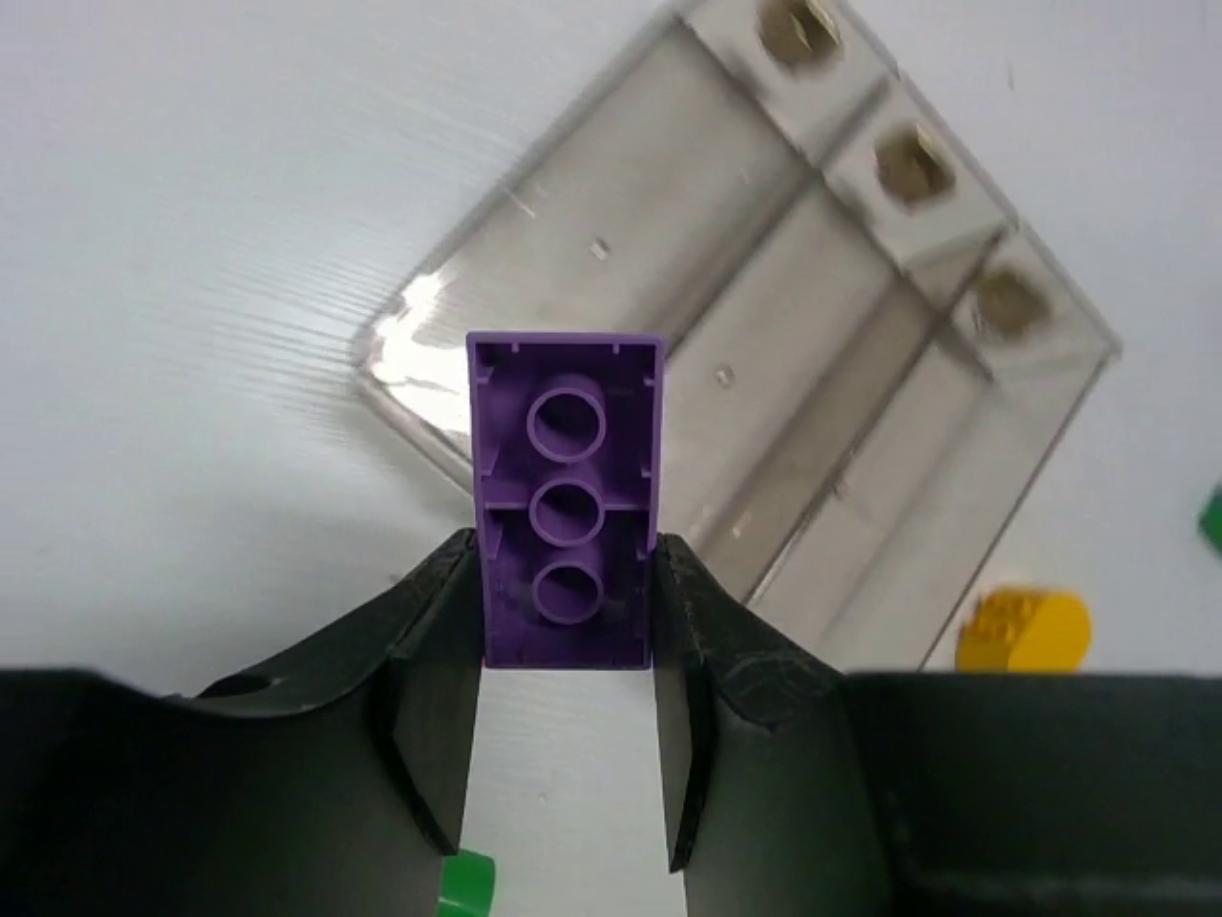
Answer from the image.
The maximum extent of the purple lego is roughly 2.5 inches.
As far as I can tell, the purple lego is 5.5 inches from the camera.
The purple lego measures 1.3 inches across.
